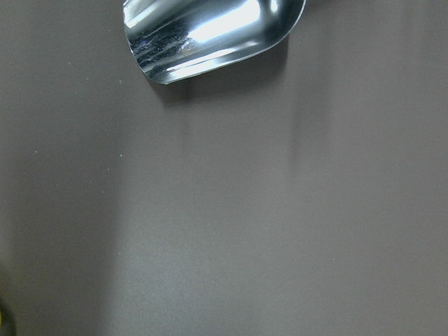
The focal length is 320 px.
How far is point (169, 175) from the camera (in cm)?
28.9
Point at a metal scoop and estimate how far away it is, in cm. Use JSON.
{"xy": [179, 38], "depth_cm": 26.3}
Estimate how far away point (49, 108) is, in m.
0.274
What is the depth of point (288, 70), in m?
0.292
